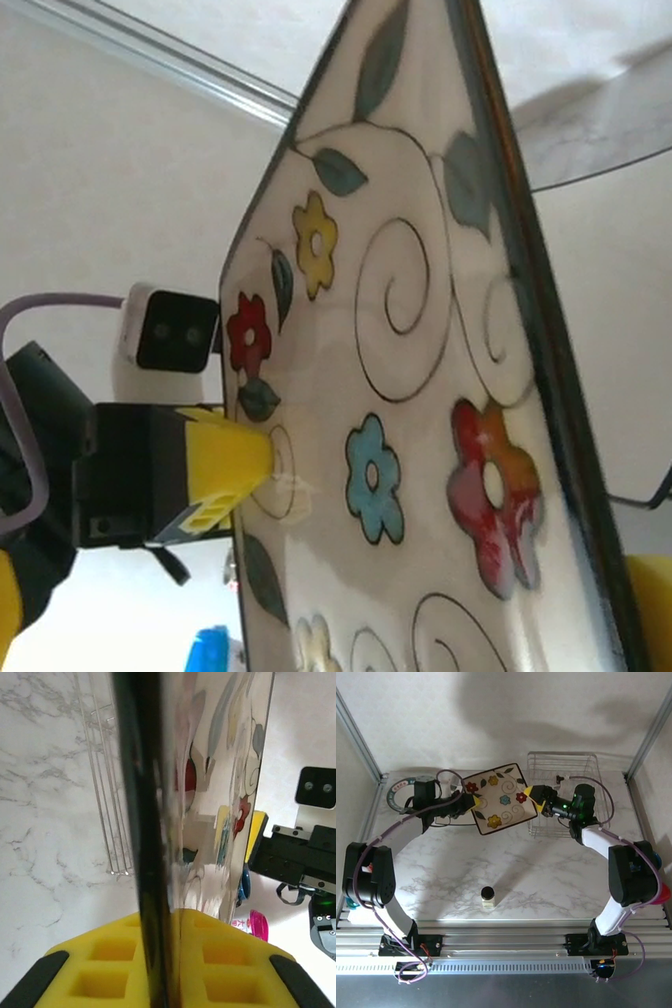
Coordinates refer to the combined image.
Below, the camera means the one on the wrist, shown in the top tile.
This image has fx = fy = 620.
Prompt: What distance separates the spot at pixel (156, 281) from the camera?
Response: That's 0.739 metres.

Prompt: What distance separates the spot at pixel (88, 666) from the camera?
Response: That's 0.718 metres.

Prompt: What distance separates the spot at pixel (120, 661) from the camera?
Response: That's 0.731 metres.

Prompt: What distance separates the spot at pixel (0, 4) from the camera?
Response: That's 0.686 metres.

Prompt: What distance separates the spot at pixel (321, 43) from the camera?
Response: That's 0.620 metres.

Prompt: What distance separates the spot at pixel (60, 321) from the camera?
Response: That's 0.710 metres.

